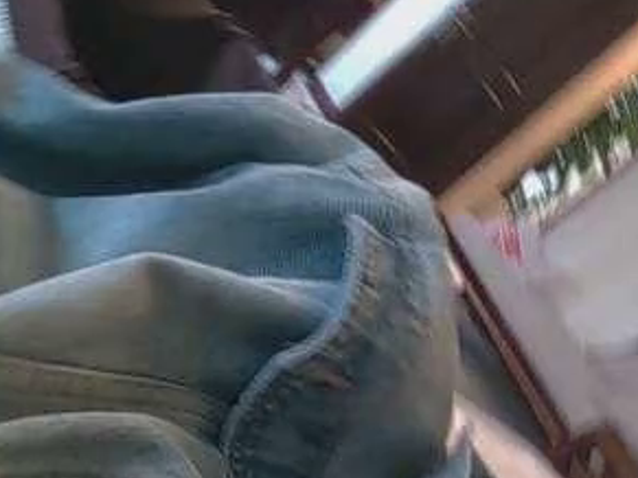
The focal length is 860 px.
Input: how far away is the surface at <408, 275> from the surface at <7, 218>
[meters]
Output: 0.164 meters.
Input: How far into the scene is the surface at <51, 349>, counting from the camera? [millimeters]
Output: 254 millimeters.
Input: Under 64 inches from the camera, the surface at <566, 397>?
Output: No.
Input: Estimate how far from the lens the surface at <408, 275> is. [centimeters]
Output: 37.5 centimeters.
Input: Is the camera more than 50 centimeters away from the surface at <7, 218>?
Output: No.
